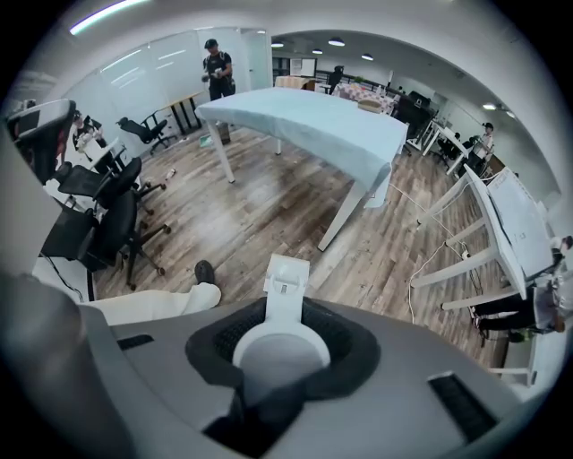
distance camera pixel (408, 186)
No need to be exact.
Roughly 1.4 m.
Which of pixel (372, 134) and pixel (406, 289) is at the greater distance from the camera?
Pixel (406, 289).
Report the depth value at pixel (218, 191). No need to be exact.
Roughly 1.2 m.
